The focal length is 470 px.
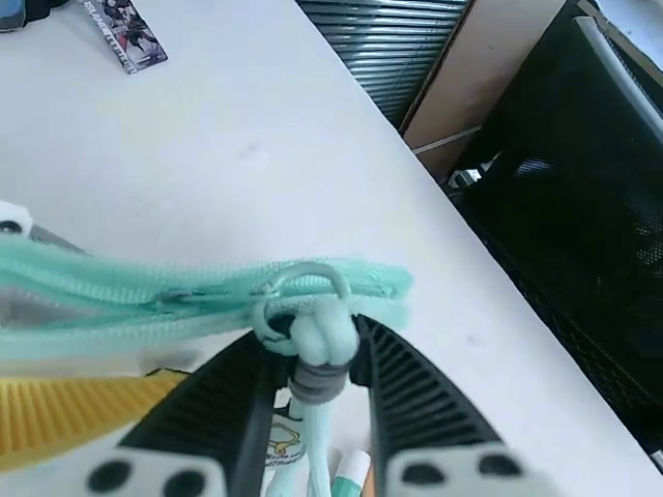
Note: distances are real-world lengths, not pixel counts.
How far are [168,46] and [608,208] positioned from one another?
505mm

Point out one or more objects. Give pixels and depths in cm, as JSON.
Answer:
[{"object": "small printed card", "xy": [130, 42], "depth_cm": 43.7}]

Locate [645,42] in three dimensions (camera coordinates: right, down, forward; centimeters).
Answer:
(80.6, -54.8, 123.8)

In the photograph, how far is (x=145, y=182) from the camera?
0.381 meters

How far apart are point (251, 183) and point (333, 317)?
0.329 metres

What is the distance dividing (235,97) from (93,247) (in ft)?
0.730

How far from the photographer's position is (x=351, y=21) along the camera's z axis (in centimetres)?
90.7

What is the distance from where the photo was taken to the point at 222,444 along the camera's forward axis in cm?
8.3

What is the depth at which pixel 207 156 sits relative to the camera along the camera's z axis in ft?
1.386

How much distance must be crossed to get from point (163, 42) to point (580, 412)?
1.795 ft

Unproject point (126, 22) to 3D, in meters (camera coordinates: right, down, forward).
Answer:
(-0.202, -0.213, 0.439)

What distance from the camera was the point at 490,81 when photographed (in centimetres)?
127.8

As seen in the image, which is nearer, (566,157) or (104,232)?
(104,232)

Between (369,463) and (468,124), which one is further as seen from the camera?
(468,124)

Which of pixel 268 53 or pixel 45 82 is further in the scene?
pixel 268 53

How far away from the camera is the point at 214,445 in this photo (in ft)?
0.272

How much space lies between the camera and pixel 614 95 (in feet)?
1.480

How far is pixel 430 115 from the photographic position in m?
1.193
